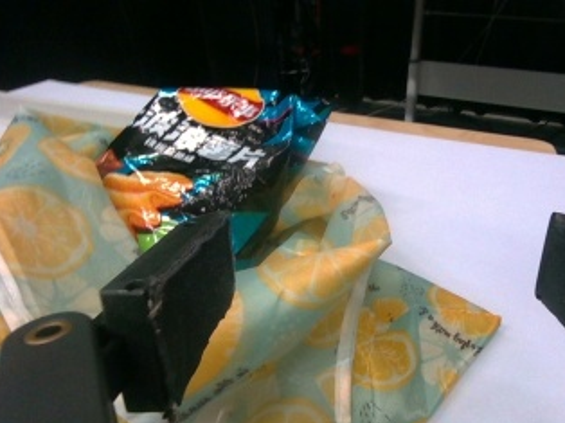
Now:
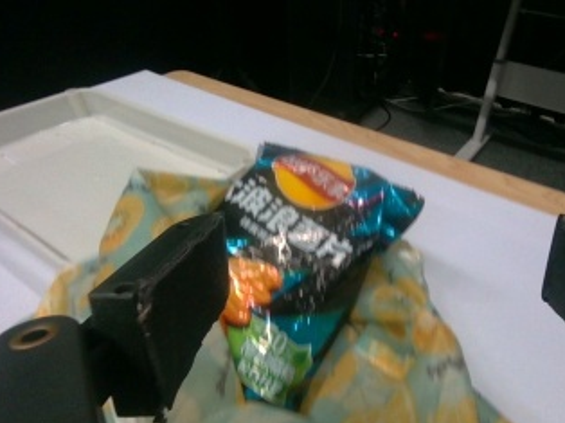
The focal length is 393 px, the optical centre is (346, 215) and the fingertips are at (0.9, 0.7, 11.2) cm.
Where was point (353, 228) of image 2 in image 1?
[264, 139]
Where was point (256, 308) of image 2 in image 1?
[166, 210]
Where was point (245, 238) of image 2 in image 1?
[151, 155]
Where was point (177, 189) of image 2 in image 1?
[77, 132]
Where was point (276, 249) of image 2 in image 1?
[185, 161]
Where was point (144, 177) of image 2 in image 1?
[32, 113]
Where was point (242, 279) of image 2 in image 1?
[149, 188]
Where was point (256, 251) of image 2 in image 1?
[164, 164]
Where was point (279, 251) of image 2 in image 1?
[189, 162]
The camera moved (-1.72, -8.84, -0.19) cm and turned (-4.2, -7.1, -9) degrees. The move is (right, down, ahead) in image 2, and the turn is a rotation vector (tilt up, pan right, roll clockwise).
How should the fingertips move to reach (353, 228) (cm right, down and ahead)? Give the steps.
Same point in image 1: (264, 139)
Lens distortion: small
With the camera's turn undone = (264, 139) rotated by (4.2, 7.1, 9) degrees = (328, 102)
Shift in y = 102 - 228 = -126 px
Pixels from centre = 102 - 215 = -113 px
Depth = (focal length * move down - pixels from centre * move ahead) / shift = (393 * (-8.84) - (-113) * (-0.19)) / (-126) = (-3474.12 - 21.47) / (-126) = -3495.59 / (-126) = 27.7 cm
Right of the camera = (x - centre x) * depth / focal length = (353 - 346) * 27.7 / 393 = 0.5 cm
Down from the camera = (y - centre y) * depth / focal length = (228 - 215) * 27.7 / 393 = 0.9 cm
Offset = (right, down, depth) - fingertips = (0.5, 0.9, 27.7) - (0.9, 0.7, 11.2) = (-0.4, 0.2, 16.5) cm
Between the fingers? no
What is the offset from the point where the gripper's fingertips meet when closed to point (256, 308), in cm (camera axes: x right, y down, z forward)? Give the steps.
Same point in image 1: (166, 210)
Lens distortion: small
With the camera's turn undone = (166, 210) rotated by (4.2, 7.1, 9) degrees = (226, 159)
Shift in y = 159 - 308 = -149 px
Pixels from centre = 159 - 215 = -56 px
Depth = (focal length * move down - pixels from centre * move ahead) / shift = (393 * (-8.84) - (-56) * (-0.19)) / (-149) = (-3474.12 - 10.64) / (-149) = -3484.76 / (-149) = 23.4 cm
Right of the camera = (x - centre x) * depth / focal length = (256 - 346) * 23.4 / 393 = -5.4 cm
Down from the camera = (y - centre y) * depth / focal length = (308 - 215) * 23.4 / 393 = 5.5 cm
Offset = (right, down, depth) - fingertips = (-5.4, 5.5, 23.4) - (0.9, 0.7, 11.2) = (-6.3, 4.8, 12.2) cm
Between the fingers? no
